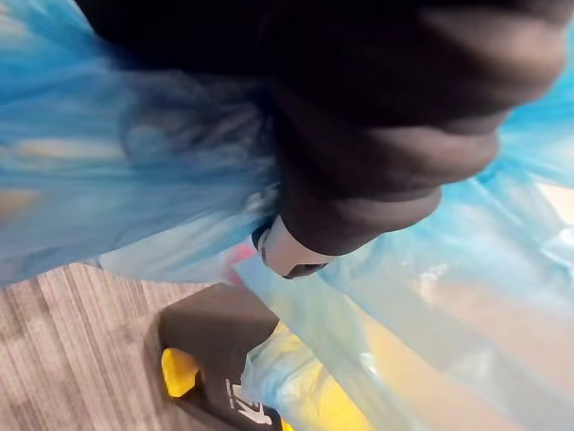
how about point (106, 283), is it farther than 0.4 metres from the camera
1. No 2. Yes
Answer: 2
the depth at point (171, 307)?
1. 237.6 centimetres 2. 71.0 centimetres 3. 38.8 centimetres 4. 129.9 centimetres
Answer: 2
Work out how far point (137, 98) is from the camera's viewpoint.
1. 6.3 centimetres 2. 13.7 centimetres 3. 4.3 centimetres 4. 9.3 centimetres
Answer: 4
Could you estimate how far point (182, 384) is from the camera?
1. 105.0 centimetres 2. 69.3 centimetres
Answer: 2
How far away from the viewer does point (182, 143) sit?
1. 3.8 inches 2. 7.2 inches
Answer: 1
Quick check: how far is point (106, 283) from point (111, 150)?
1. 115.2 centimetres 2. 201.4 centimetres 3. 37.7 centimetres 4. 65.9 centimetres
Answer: 4
